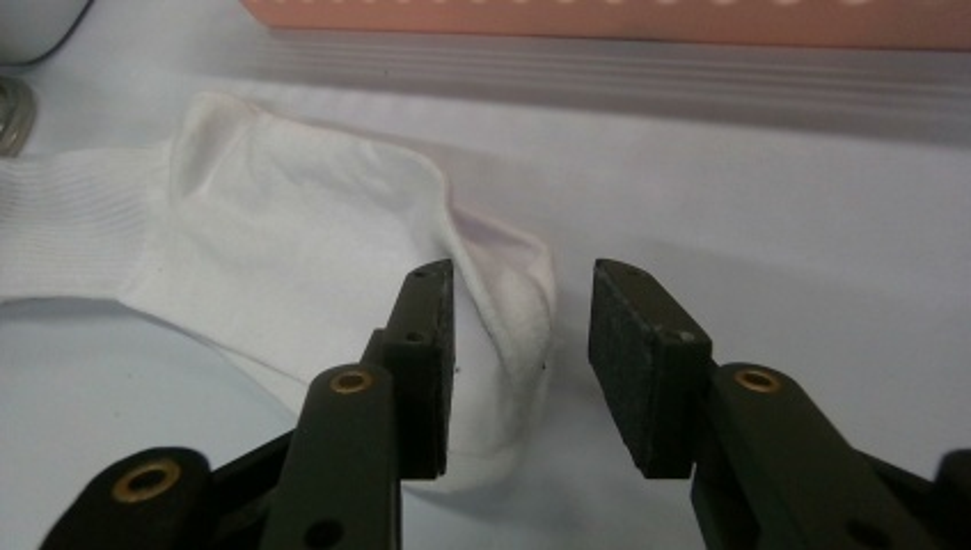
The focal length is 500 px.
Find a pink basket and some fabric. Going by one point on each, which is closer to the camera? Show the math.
Pink basket: at (841, 24), depth ≈ 13.2 cm
Fabric: at (250, 228), depth ≈ 17.5 cm
Compare the depths: 13.2 < 17.5
Closer to the camera: pink basket
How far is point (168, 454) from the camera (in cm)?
5.9
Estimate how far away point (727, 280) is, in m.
0.128
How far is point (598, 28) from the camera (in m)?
0.161
